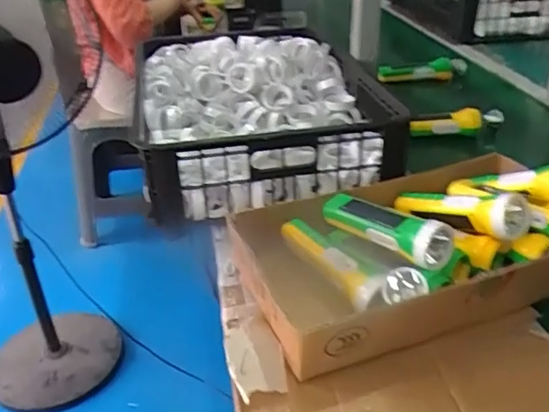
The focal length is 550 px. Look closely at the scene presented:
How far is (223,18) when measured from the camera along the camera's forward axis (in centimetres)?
184.5

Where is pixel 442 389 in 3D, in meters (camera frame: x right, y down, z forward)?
(0.165, 0.180, 0.538)

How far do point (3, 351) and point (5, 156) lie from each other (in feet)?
2.503

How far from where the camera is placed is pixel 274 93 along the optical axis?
993mm

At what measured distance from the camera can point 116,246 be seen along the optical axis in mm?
2069

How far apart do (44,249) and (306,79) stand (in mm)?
964

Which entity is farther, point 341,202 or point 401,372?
point 341,202

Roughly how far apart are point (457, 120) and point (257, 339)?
0.670m

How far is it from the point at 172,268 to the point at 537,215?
4.908ft

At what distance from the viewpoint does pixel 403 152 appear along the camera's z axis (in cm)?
85.8

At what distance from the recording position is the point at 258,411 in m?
0.508

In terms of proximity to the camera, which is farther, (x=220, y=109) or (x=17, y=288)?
(x=17, y=288)

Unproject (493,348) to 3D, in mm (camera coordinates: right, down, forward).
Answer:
(225, 146, 565)

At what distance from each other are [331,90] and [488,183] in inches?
15.95

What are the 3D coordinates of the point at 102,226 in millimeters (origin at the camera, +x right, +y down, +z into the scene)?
(-646, 75, 2067)

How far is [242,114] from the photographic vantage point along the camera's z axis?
3.289ft

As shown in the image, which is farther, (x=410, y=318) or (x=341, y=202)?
(x=341, y=202)

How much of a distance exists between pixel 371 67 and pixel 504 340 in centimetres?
62.1

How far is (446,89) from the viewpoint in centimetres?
140.7

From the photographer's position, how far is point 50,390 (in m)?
1.544

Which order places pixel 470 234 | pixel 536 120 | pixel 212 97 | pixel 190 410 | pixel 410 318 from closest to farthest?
pixel 410 318 < pixel 470 234 < pixel 212 97 < pixel 536 120 < pixel 190 410

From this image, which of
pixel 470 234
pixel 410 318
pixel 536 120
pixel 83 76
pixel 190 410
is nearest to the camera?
pixel 410 318

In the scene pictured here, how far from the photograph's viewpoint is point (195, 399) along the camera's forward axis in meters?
1.404
